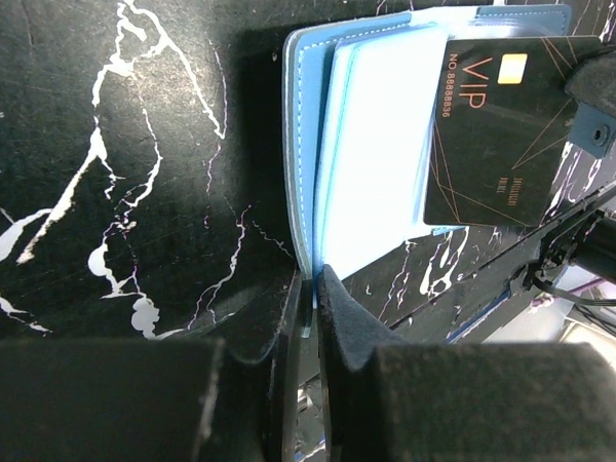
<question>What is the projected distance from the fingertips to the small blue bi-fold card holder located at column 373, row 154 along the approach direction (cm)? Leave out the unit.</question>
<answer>2.0</answer>
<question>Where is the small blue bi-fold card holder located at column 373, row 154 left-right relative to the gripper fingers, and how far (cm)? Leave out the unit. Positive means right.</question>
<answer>2.1</answer>
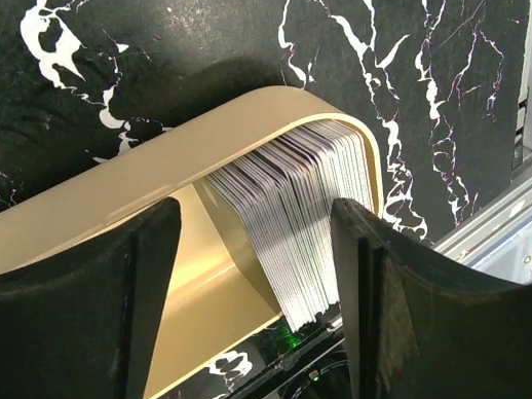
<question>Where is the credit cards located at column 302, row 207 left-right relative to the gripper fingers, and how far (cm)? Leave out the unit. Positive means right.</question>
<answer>1.7</answer>
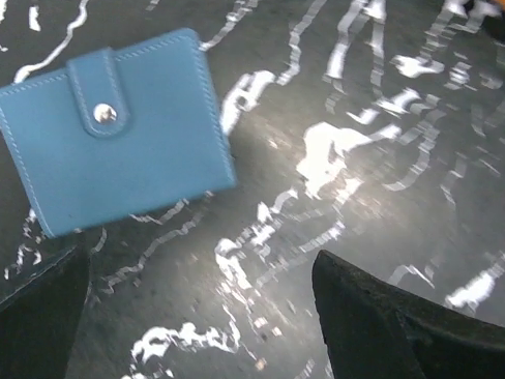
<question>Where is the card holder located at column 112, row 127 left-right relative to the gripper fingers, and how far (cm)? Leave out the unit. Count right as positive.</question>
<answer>-4.3</answer>
